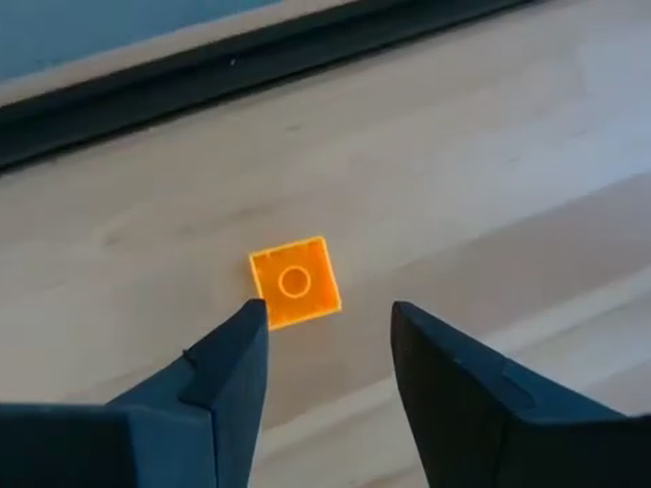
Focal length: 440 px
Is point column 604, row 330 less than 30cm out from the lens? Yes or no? Yes.
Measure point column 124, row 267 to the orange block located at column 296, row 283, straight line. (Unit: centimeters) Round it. 8cm.
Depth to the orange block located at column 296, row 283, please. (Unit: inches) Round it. 8in.
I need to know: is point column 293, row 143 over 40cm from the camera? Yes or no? No.
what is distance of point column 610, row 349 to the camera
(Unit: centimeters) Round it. 24cm.
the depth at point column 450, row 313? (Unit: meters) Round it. 0.22m.
